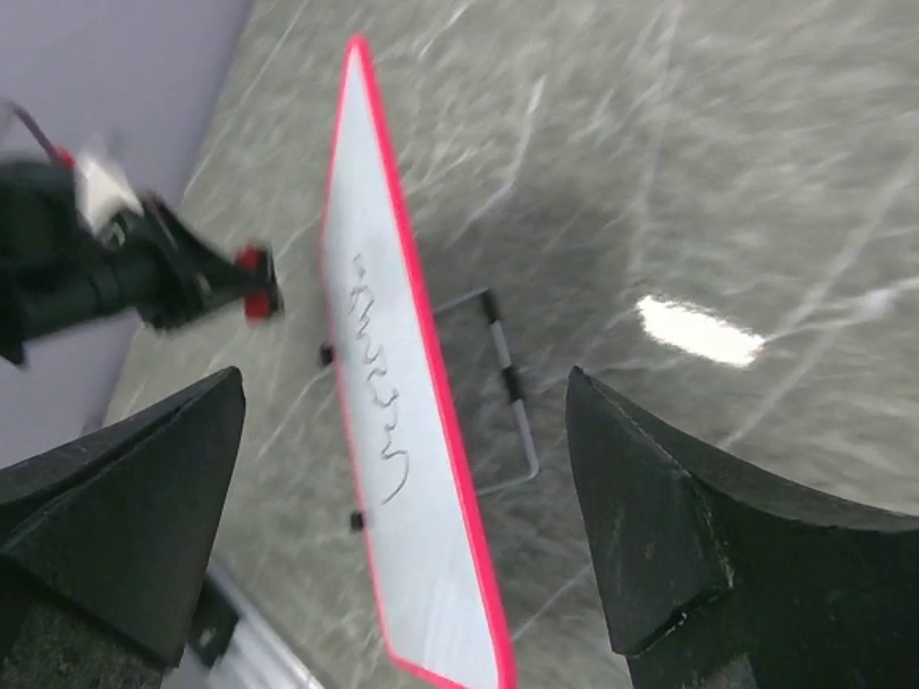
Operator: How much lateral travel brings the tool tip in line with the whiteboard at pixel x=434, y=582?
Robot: right: 0.4 in
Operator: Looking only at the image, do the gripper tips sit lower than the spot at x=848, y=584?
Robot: no
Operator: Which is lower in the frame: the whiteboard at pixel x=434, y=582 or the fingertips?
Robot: the whiteboard at pixel x=434, y=582
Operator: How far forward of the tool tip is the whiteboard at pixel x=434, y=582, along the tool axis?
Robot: 0.4 in
